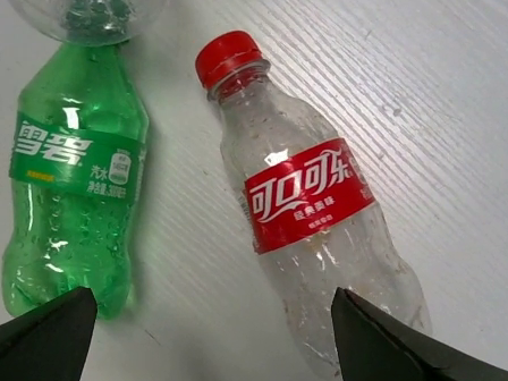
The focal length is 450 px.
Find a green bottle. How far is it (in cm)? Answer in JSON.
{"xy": [78, 151], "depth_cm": 19.4}
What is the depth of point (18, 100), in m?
0.205
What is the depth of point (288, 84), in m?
0.227
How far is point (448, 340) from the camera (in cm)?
22.5
